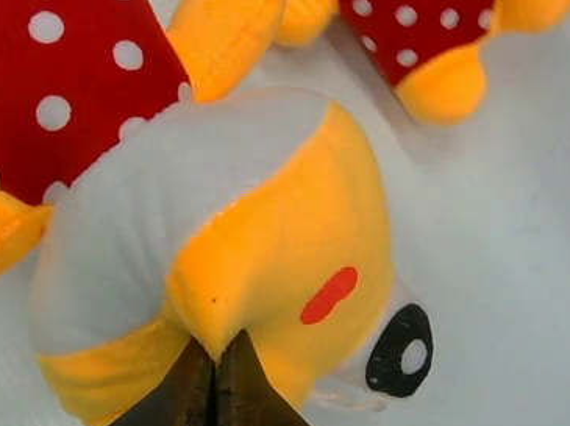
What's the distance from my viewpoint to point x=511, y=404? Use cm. 34.0 centimeters, roughly.
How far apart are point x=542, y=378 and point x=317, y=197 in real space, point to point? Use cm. About 25.9 centimeters.
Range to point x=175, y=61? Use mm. I'd estimate 165 millimeters.
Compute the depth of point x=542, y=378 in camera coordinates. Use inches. I'd say 13.6 inches.
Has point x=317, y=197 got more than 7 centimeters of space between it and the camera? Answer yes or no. Yes
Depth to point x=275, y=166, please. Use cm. Somewhere near 14.2 centimeters.
